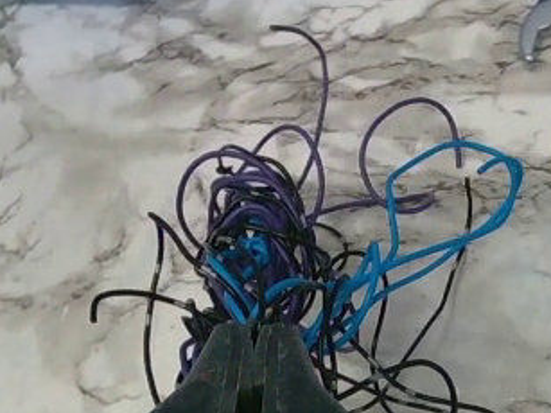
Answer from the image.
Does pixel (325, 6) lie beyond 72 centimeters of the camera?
No.
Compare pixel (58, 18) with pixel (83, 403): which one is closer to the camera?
pixel (83, 403)
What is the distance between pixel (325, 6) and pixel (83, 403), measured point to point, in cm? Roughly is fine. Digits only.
19
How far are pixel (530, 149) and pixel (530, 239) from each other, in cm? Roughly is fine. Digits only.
3
